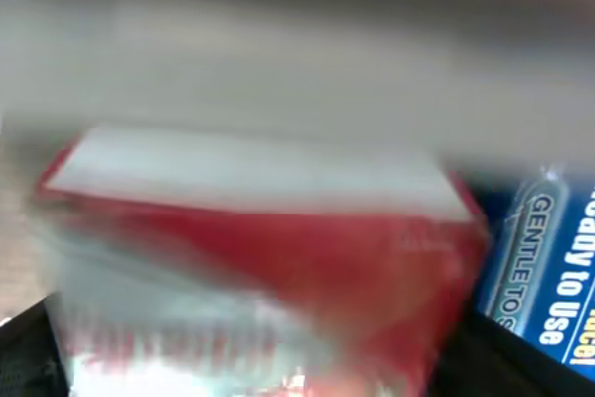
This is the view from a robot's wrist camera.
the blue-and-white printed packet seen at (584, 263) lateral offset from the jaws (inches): 2.7 right
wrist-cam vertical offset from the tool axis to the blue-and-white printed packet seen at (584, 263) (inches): 0.7 up
